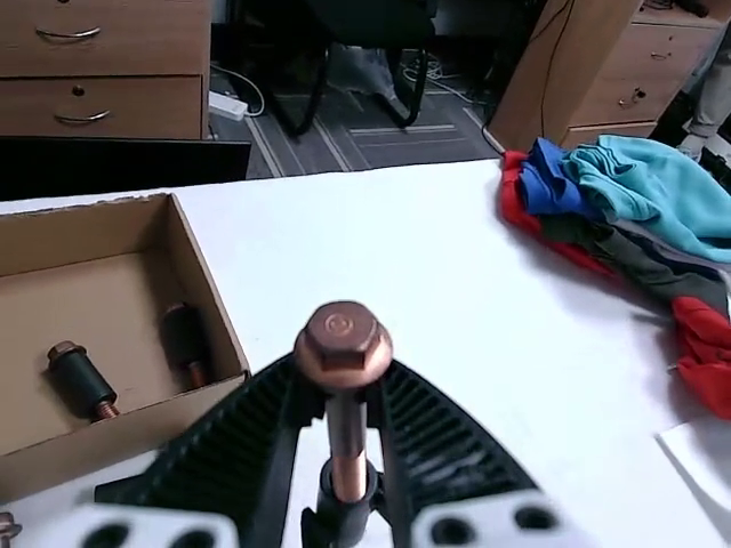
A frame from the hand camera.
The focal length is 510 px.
Query: Distance, the table at (457, 297) to the copper-coloured bolt at (344, 333)?
Result: 31.7cm.
Query: Depth comparison between the table at (457, 297) and the copper-coloured bolt at (344, 333): which is farther?
Result: The table.
Query: Is the gap between the camera and pixel (532, 405) smaller than 20cm?
Result: Nope.
Query: Tell me: pixel (353, 405) or pixel (608, 477), which is nearer the camera?
Result: Pixel (353, 405).
Query: Which is nearer in depth, pixel (433, 123) or pixel (645, 248)?
Result: Pixel (645, 248).
Query: Need to know the nearer one: pixel (667, 396) or pixel (407, 22).
Result: Pixel (667, 396).
